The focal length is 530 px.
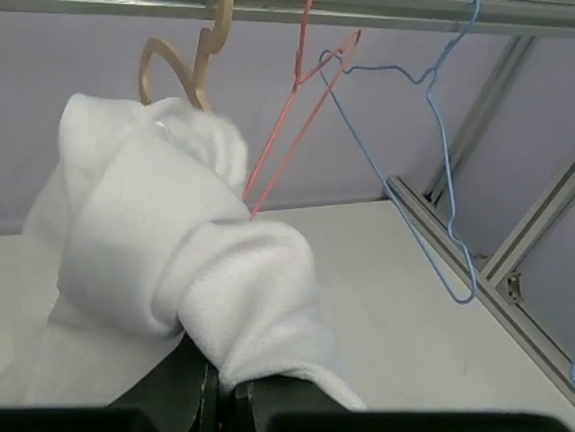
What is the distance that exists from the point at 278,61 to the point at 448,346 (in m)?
0.535

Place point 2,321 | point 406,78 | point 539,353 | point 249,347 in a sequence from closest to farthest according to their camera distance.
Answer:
point 249,347
point 2,321
point 539,353
point 406,78

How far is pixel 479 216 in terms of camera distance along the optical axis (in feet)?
3.724

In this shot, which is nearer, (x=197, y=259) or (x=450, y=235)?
(x=197, y=259)

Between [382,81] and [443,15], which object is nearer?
[443,15]

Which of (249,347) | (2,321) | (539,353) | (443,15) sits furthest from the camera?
(539,353)

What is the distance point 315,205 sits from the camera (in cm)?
111.7

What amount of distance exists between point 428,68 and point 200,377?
0.979 metres

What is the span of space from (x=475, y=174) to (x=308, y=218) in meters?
0.375

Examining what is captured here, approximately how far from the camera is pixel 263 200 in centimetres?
102.9

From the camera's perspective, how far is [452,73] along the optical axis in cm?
102.1

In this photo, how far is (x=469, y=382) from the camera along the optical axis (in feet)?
2.720

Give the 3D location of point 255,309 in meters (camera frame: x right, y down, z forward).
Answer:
(-0.006, 0.018, 0.098)

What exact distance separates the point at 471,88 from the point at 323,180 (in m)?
0.336

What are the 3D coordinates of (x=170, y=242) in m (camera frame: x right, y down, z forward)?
(-0.024, 0.005, 0.106)

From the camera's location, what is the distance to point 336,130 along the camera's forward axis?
99.5 cm

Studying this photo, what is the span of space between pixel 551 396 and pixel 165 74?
78.1 centimetres

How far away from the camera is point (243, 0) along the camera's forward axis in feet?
1.358

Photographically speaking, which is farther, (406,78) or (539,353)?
(406,78)

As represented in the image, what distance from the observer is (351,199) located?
1.146 meters

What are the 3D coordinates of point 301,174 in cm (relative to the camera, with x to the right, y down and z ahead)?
(2.5, -7.9, 103.5)

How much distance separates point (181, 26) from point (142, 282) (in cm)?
70.2

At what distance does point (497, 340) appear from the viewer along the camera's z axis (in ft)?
3.010
